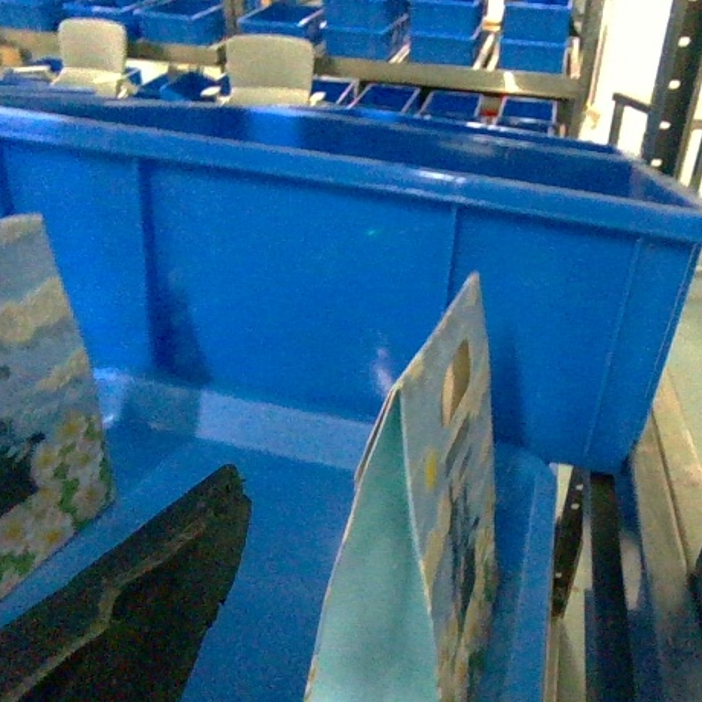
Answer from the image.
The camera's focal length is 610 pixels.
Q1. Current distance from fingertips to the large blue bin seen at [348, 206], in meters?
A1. 0.264

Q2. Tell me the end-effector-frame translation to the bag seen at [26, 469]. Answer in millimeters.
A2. left 197, then down 113, then forward 127

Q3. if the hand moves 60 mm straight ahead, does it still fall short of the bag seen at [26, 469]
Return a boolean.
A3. true

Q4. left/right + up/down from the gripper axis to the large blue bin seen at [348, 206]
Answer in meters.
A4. left 0.065, then down 0.032

